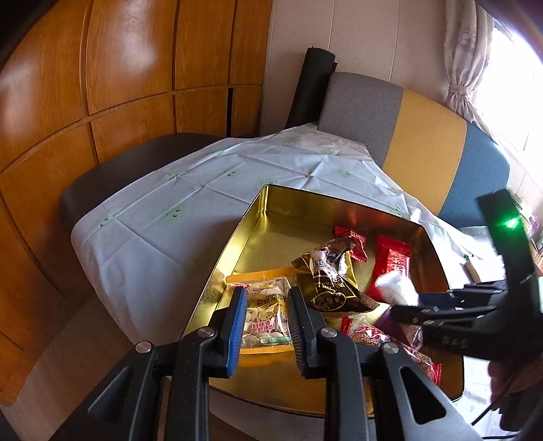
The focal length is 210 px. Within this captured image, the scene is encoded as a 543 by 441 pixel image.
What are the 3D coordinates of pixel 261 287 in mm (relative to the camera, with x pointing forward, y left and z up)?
(216, 6, -53)

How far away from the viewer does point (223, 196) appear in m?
0.370

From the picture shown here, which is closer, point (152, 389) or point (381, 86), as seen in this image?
point (152, 389)

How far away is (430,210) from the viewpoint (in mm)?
806

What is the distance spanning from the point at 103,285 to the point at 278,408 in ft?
0.852

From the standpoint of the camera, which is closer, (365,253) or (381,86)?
(365,253)

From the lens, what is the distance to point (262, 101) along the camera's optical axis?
4.089 ft

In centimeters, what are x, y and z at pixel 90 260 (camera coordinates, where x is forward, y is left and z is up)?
(23.8, 27.4, -3.7)

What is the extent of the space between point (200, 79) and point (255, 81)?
1.644 feet

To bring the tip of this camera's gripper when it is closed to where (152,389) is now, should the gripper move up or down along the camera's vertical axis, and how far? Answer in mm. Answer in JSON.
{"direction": "down", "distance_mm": 18}

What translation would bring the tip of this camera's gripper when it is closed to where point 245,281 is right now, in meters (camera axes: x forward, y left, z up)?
(0.092, 0.023, -0.014)

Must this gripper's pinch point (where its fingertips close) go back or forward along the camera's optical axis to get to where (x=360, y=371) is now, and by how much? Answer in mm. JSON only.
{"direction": "back", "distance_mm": 79}

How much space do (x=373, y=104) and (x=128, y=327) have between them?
1.150 meters

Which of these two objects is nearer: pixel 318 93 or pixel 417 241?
pixel 417 241

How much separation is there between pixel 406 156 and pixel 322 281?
3.051ft

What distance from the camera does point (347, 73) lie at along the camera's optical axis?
30.27 inches

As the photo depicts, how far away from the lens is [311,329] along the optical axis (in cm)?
7.9

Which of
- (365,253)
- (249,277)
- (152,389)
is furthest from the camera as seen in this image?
(365,253)

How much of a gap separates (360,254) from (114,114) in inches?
32.12

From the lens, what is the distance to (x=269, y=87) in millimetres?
1175

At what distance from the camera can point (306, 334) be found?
0.076 meters

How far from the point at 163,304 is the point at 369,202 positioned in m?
0.415

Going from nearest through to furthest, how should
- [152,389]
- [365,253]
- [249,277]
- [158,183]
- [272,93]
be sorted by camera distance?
1. [152,389]
2. [249,277]
3. [365,253]
4. [158,183]
5. [272,93]

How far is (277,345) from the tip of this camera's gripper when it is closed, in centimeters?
7.4

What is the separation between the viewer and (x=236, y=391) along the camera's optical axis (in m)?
0.148

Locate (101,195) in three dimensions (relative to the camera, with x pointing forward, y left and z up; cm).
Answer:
(35.6, 37.4, 9.4)

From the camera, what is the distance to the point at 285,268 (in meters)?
0.247
